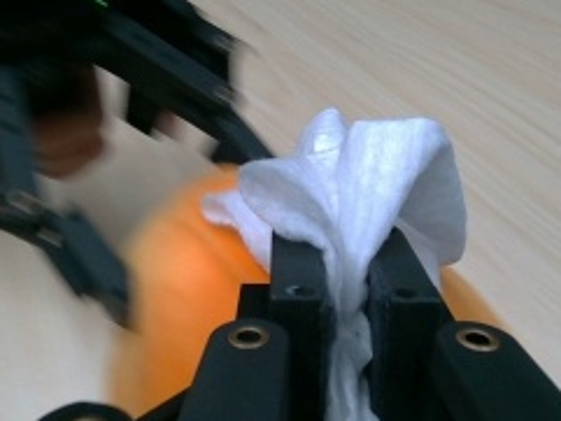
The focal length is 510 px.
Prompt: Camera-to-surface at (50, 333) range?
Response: About 24.1 centimetres

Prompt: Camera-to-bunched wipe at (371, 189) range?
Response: About 9.3 centimetres

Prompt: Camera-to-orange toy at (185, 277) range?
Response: About 10.8 centimetres

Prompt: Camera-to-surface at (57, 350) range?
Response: About 23.5 centimetres

